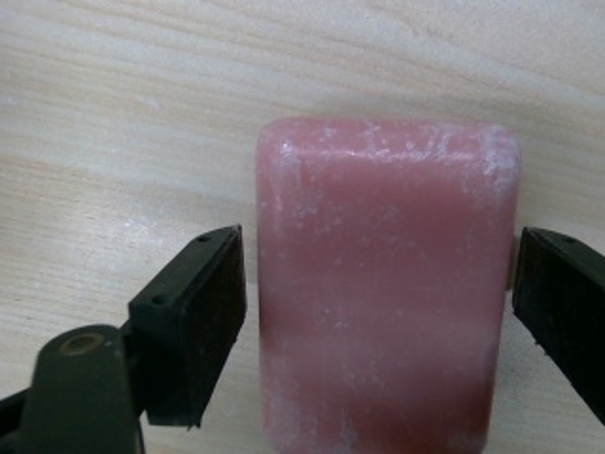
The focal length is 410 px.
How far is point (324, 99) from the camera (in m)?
0.10
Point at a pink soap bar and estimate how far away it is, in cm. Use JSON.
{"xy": [386, 193], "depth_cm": 7.0}
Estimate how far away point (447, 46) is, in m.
0.10
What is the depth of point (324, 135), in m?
0.07
